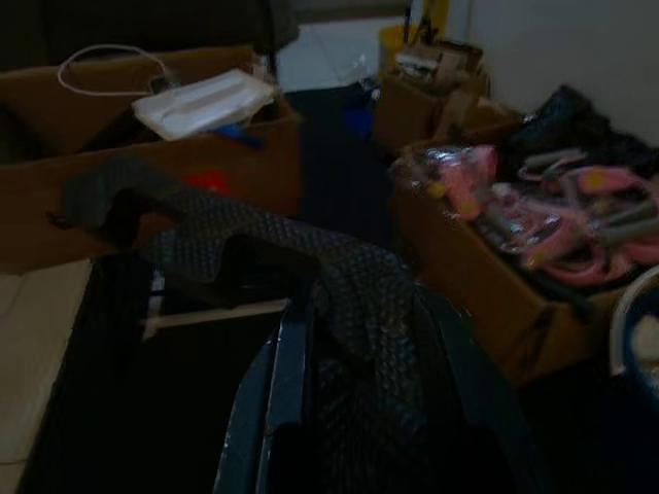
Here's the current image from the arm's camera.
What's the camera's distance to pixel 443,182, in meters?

Maybe 0.823 meters.

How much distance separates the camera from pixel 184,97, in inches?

About 26.1 inches.

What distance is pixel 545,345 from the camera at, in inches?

Pixel 545,345 sits about 27.5 inches away.

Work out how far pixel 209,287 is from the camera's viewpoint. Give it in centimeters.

Roughly 11.1 centimeters from the viewpoint.

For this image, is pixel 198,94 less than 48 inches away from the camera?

Yes

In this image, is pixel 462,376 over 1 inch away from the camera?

Yes

